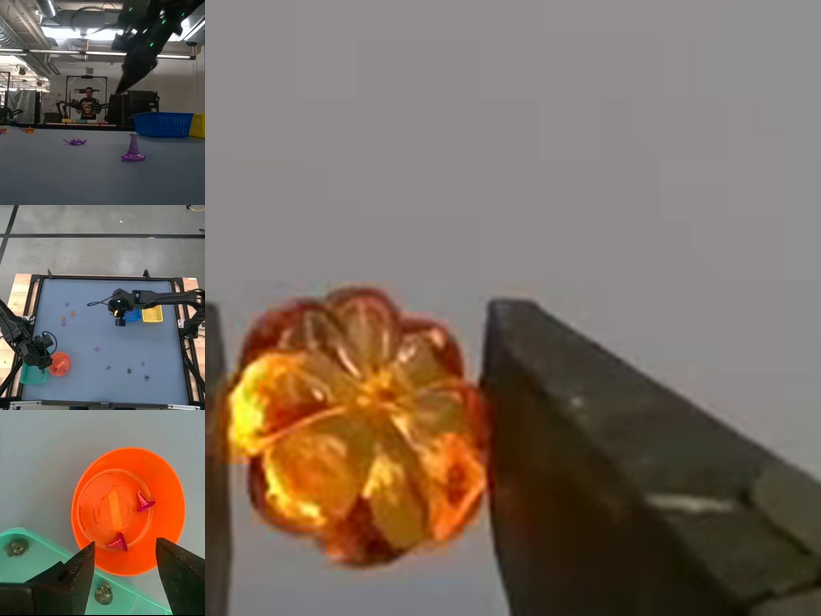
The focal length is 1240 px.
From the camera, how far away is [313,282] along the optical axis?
0.697ft

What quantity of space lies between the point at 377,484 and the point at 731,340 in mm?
151

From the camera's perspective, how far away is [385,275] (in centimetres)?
21.7

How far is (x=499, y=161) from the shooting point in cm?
22.7

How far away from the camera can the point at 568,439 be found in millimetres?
84

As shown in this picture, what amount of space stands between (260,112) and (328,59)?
1.6cm

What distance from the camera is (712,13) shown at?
24.5 cm

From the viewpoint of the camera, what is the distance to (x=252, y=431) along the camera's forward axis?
0.094 metres

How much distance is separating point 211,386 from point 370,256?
0.433 ft

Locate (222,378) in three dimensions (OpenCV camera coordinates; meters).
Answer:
(-0.021, 0.005, 0.088)

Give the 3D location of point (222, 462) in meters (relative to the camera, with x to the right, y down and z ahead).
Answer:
(-0.020, 0.011, 0.083)

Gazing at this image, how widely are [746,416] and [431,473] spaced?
148mm

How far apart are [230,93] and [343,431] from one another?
130 millimetres

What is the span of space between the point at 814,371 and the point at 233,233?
109 mm

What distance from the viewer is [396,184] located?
0.220 metres

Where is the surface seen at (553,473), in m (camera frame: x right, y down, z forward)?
(0.002, 0.011, 0.088)

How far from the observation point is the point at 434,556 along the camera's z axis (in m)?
0.214

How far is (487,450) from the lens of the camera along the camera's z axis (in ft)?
0.326
